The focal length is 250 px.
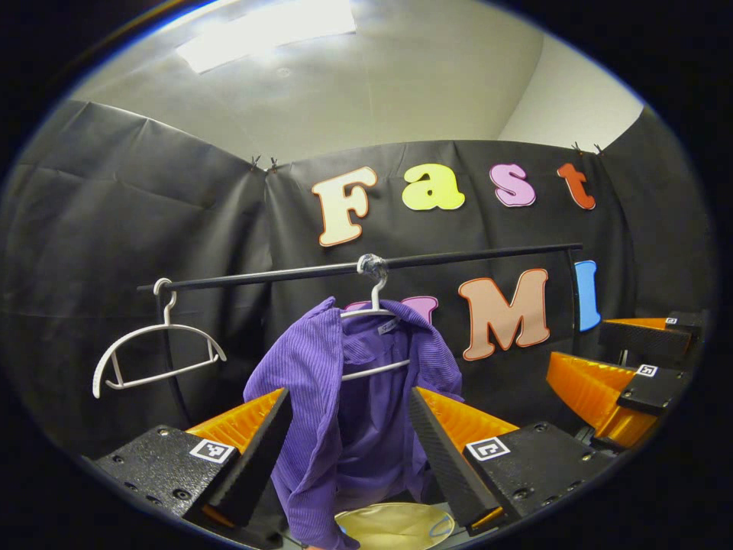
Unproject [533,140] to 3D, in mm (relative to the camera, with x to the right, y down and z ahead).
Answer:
(1309, -1162, 1276)

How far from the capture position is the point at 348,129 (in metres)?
1.694

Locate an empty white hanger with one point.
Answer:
(156, 356)

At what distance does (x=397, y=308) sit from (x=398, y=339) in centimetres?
6.3

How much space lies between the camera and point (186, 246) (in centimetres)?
59.6

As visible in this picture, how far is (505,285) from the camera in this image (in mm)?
678

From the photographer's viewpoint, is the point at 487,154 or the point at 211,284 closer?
the point at 211,284

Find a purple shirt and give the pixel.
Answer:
[320, 383]

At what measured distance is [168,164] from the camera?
0.491 meters

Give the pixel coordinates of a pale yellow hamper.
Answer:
(397, 525)

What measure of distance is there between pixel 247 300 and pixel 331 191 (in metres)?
0.561

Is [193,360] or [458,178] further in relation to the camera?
[458,178]

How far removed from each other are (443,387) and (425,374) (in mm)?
34

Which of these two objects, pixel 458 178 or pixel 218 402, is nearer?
pixel 218 402

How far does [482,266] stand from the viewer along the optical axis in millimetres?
705

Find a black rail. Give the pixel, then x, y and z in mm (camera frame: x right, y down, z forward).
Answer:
(472,254), at (165, -36, 354)

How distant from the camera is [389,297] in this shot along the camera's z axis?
0.750 m

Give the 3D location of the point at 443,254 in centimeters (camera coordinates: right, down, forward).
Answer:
(11.4, -3.4, 34.9)

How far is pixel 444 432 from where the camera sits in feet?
0.277

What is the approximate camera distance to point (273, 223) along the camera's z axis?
95.8 cm

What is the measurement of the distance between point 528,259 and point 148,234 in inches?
44.95
